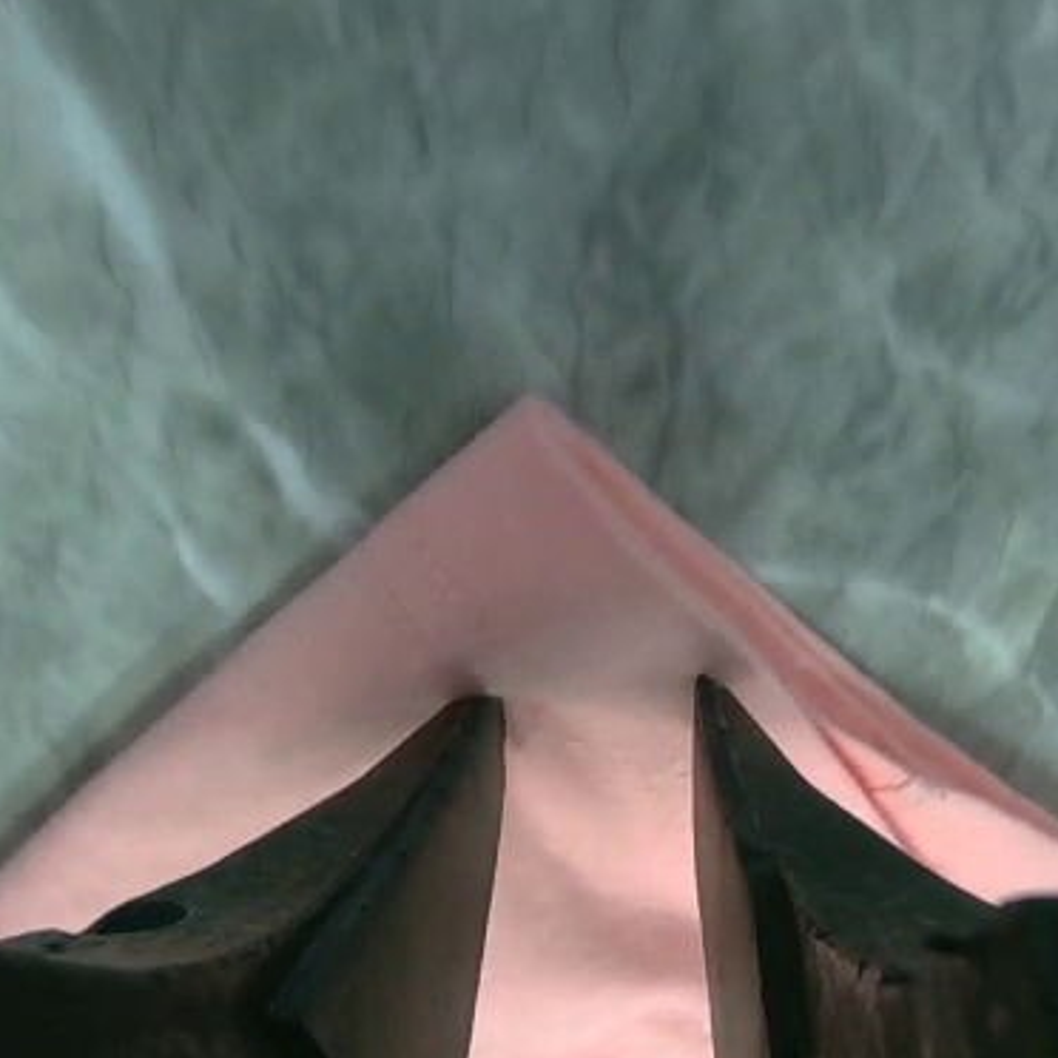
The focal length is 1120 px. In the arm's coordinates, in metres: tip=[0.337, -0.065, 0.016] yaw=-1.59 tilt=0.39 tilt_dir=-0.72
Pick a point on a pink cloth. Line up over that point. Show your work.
Pink cloth: pixel (533, 581)
Going straight down, the gripper lands at: (582, 681)
Error right in the image ≈ -0.006 m
Error up in the image ≈ 0.018 m
Image right, in the arm's axes = (cos(yaw), sin(yaw)) = (cos(-1.59), sin(-1.59)) = (-0.019, -1.000)
Image up, in the arm's axes = (-sin(yaw), cos(yaw)) = (1.000, -0.019)
Move = error right × image right + error up × image up = -0.006 × (-0.019, -1.000) + 0.018 × (1.000, -0.019) = (0.018, 0.006) m
New position = tip + move = (0.337, -0.065) + (0.018, 0.006) = (0.355, -0.059) m
Length of the move = √(0.018² + 0.006²) = 0.019 m
Lined up already (within 0.02 m)? 0.019 < 0.02, so yes
